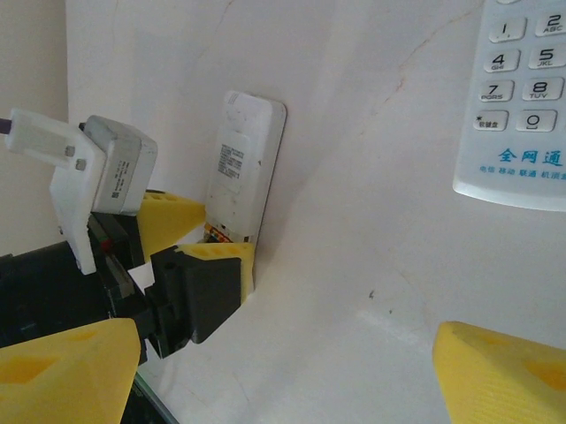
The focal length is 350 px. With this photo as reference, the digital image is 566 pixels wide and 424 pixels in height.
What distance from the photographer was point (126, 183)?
18.2 cm

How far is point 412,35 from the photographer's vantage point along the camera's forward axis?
0.546ft

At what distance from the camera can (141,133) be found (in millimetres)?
186

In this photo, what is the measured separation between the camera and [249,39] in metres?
0.24

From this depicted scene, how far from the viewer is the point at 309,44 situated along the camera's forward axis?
209mm

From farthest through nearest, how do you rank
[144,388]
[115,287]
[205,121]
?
[144,388] → [205,121] → [115,287]

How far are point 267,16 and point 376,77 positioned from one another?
3.87 inches

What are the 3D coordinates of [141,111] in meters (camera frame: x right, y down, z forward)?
(-0.149, -0.107, 0.370)

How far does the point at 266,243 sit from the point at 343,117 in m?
0.10

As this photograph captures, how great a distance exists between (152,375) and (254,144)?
0.33 metres

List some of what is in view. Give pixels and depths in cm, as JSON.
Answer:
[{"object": "keypad remote", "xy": [522, 97], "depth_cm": 12.0}]

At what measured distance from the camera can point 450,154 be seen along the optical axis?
0.523ft

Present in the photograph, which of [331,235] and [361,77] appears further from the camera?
[331,235]

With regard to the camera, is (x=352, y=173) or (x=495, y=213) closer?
(x=495, y=213)

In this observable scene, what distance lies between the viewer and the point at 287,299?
0.24 meters

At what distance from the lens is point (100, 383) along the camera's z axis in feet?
0.25

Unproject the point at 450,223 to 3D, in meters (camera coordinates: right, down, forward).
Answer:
(0.079, 0.005, 0.162)

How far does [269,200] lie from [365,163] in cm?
8.0
